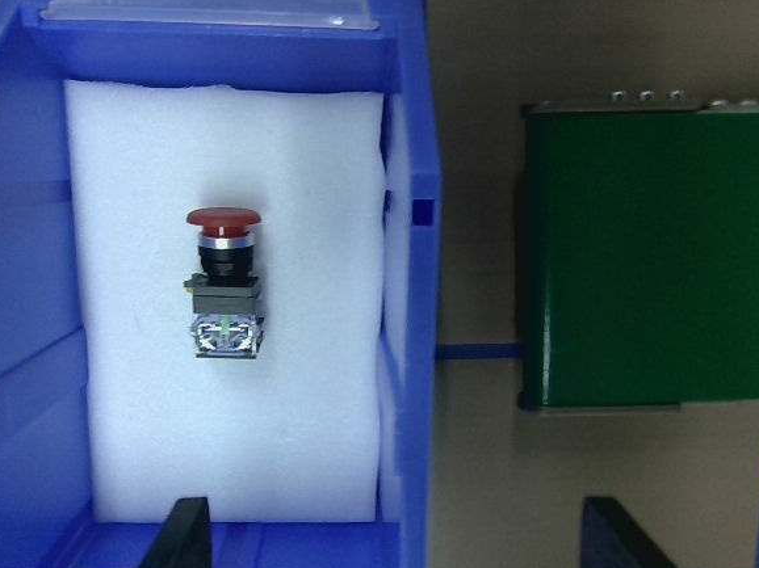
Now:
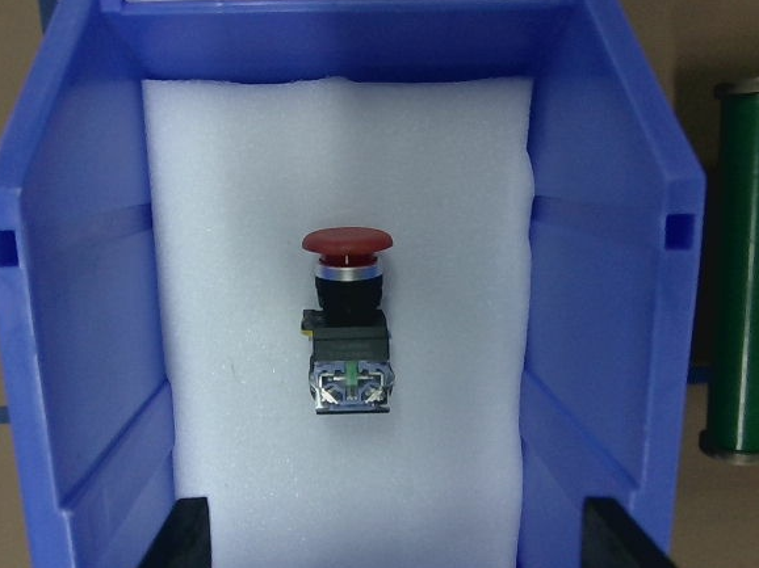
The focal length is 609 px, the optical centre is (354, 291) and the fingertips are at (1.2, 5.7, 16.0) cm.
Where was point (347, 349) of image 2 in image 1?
[221, 305]
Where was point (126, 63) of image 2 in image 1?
[47, 66]
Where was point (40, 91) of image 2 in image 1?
out of view
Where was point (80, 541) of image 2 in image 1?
out of view
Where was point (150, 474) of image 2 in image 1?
[58, 397]
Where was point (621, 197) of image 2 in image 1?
[403, 187]
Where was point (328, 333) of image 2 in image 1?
[205, 291]
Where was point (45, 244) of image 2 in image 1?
out of view
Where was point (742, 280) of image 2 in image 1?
[544, 267]
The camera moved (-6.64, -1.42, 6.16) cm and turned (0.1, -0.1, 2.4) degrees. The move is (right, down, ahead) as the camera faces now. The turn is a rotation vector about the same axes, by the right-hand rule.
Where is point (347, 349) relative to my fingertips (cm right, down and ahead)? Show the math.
Match in image 1: (221, 305)
Lens distortion: small
With the camera's turn undone = (221, 305) rotated by (-0.1, 0.1, -2.4) degrees = (223, 312)
Shift in x = 223 - 347 = -124 px
Pixels from centre = 223 - 354 = -131 px
Depth = (focal length * move right - pixels from centre * move ahead) / shift = (609 * (-6.64) - (-131) * 6.16) / (-124) = (-4043.76 - (-806.96)) / (-124) = -3236.8 / (-124) = 26.1 cm
Right of the camera = (x - centre x) * depth / focal length = (347 - 354) * 26.1 / 609 = -0.3 cm
Down from the camera = (y - centre y) * depth / focal length = (349 - 291) * 26.1 / 609 = 2.5 cm
From the fingertips = (right, down, depth) - fingertips = (-0.3, 2.5, 26.1) - (1.2, 5.7, 16.0) = (-1.5, -3.2, 10.1) cm
Between the fingers? no
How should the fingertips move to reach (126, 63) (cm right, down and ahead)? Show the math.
Match in image 1: (47, 66)
Lens distortion: small
With the camera's turn undone = (47, 66) rotated by (-0.1, 0.1, -2.4) degrees = (39, 80)
Shift in x = 39 - 126 = -87 px
Pixels from centre = 39 - 354 = -315 px
Depth = (focal length * move right - pixels from centre * move ahead) / shift = (609 * (-6.64) - (-315) * 6.16) / (-87) = (-4043.76 - (-1940.4)) / (-87) = -2103.36 / (-87) = 24.2 cm
Right of the camera = (x - centre x) * depth / focal length = (126 - 354) * 24.2 / 609 = -9.1 cm
Down from the camera = (y - centre y) * depth / focal length = (63 - 291) * 24.2 / 609 = -9.1 cm
From the fingertips = (right, down, depth) - fingertips = (-9.1, -9.1, 24.2) - (1.2, 5.7, 16.0) = (-10.3, -14.8, 8.2) cm
Between the fingers? no
